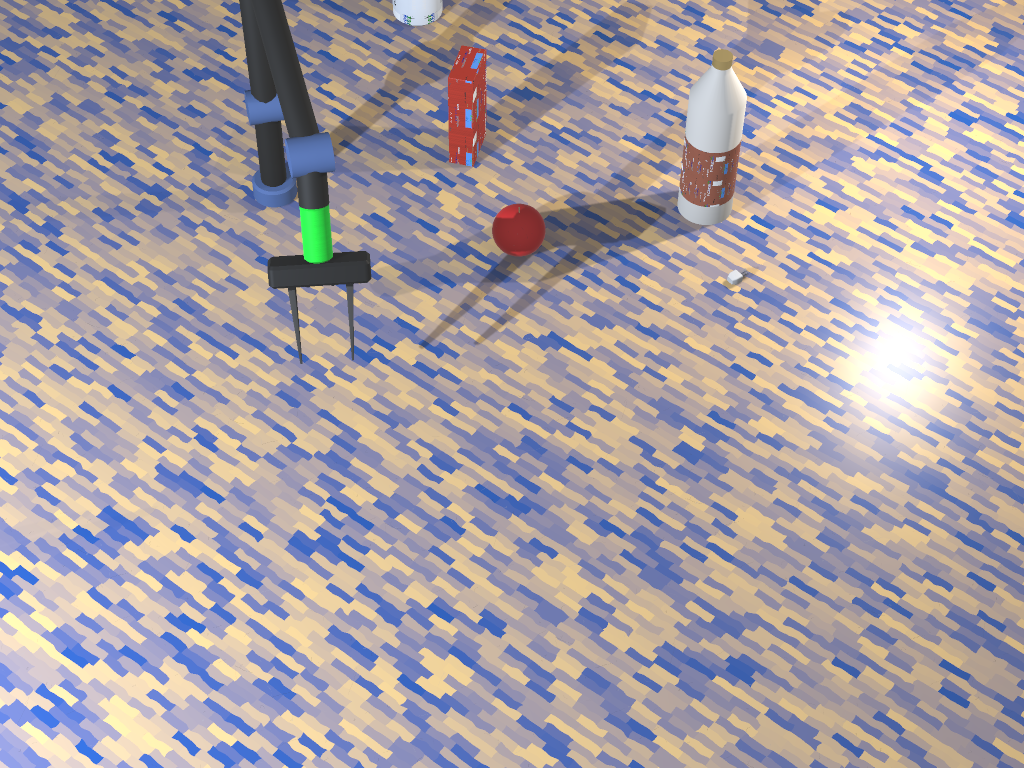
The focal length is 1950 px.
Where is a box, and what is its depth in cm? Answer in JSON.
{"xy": [467, 105], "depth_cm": 310.8}
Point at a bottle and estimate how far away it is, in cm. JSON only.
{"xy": [712, 143], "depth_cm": 299.3}
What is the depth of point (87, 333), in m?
2.955
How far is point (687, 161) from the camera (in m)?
3.051
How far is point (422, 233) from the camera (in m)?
3.104
